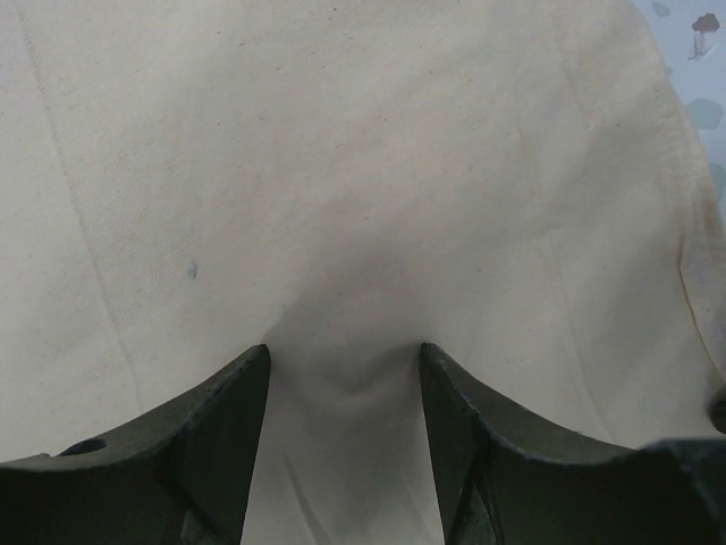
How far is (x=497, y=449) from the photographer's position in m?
0.068

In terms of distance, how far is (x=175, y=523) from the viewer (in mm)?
71

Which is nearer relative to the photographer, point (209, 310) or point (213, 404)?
point (213, 404)

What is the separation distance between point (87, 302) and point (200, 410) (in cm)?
7.9

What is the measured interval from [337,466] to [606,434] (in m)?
0.114

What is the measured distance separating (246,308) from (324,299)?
0.026 m

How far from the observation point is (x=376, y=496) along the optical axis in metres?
0.163

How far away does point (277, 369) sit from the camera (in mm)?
151

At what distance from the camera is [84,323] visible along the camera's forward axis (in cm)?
14.1

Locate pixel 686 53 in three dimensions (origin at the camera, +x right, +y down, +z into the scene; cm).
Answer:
(13.6, -9.5, 18.8)

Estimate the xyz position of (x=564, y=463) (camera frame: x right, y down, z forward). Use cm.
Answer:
(2.0, 1.9, 4.5)

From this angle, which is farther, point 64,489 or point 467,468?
point 467,468

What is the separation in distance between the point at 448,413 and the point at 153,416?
0.205 ft

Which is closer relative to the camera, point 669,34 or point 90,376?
point 90,376

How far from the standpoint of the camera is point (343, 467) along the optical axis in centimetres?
15.9

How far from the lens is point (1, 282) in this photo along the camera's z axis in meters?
0.134

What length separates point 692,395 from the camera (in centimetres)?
19.2
